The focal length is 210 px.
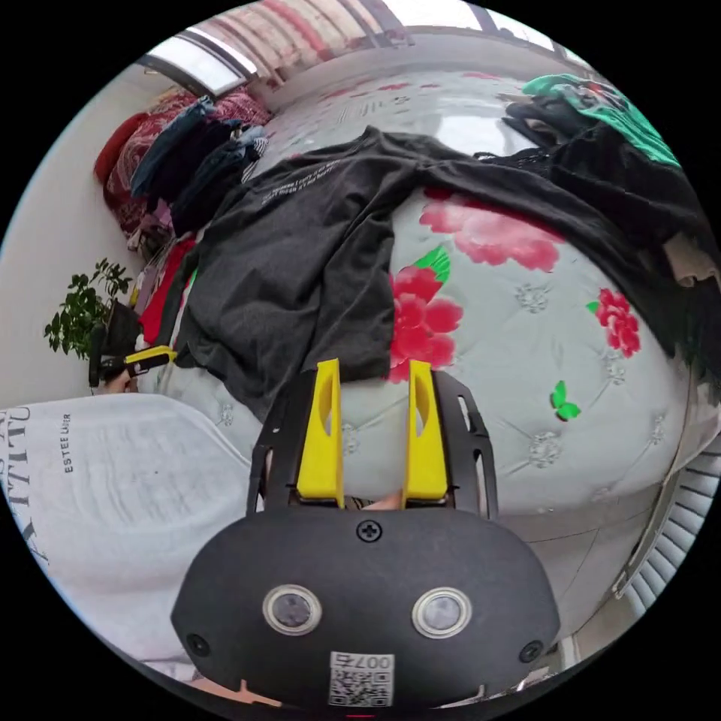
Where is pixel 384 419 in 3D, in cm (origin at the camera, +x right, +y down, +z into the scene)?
(2.0, 4.4, 17.8)

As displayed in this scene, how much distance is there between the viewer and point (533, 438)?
12.9 centimetres

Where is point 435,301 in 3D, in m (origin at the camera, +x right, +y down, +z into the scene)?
(0.068, -0.061, 0.181)

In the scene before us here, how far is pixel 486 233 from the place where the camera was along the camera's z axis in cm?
17.1

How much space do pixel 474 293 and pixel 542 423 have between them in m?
0.127

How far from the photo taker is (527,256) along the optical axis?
0.153 meters

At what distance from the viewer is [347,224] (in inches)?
8.58

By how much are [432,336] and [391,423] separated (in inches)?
3.27

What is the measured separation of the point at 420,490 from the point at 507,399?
0.132m

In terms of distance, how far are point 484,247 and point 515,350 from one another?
0.353 feet

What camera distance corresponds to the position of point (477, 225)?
0.175m

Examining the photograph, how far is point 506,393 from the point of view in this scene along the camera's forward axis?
14.6 centimetres

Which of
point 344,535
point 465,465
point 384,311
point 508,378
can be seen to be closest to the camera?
point 344,535

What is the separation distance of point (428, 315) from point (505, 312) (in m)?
0.071

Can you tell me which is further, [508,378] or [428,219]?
[428,219]

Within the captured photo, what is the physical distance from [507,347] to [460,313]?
0.166 feet

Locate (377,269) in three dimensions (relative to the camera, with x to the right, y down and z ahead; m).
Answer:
(0.016, -0.099, 0.200)

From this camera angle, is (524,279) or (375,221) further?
(375,221)

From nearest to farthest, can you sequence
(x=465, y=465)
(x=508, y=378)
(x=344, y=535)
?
(x=344, y=535) → (x=465, y=465) → (x=508, y=378)

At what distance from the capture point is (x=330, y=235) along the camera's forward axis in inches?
8.62

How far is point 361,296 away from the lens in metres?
0.196

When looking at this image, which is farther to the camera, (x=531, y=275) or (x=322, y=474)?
(x=531, y=275)

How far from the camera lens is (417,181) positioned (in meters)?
0.200
